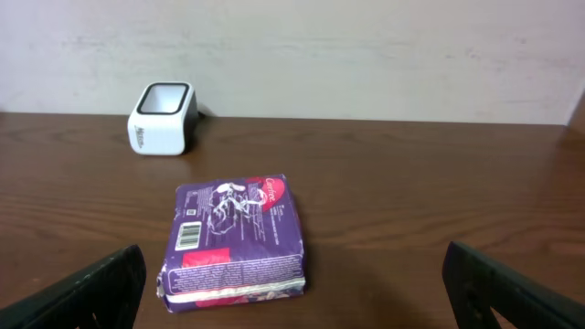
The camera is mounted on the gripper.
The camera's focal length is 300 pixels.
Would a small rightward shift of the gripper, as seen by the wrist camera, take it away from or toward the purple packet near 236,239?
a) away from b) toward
a) away from
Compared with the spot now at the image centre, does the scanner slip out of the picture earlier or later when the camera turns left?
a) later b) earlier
a) later
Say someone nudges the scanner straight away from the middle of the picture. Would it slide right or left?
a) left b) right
a) left
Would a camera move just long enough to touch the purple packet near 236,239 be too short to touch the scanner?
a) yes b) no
a) yes
